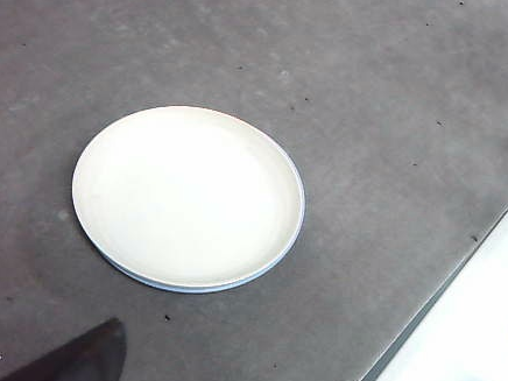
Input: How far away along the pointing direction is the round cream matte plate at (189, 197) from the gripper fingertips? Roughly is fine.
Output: The forward offset of the round cream matte plate at (189, 197) from the gripper's fingertips along the tool axis is 38 cm.
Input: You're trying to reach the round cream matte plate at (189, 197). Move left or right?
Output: To center on the round cream matte plate at (189, 197), the arm must translate left.
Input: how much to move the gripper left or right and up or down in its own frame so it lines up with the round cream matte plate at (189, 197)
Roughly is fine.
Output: The alignment correction needed for the round cream matte plate at (189, 197) in gripper coordinates is 13 cm to the left and 10 cm down.
